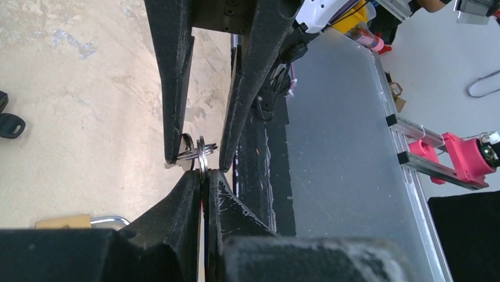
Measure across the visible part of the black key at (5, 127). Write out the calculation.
Physical size ≈ 2.6 cm
Endpoints: (1, 137), (12, 114)
Size in the image = √((12 − 1)² + (137 − 114)²) = 25 px
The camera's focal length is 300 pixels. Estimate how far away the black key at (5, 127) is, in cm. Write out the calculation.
Distance from the camera = focal length × physical size / size in the image = 300 × 2.6 / 25 = 31.2 cm
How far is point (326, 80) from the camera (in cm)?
74.1
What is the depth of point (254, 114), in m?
0.539
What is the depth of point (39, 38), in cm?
38.4
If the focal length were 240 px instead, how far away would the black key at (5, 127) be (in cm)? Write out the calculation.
Distance from the camera = focal length × physical size / size in the image = 240 × 2.6 / 25 = 25.0 cm
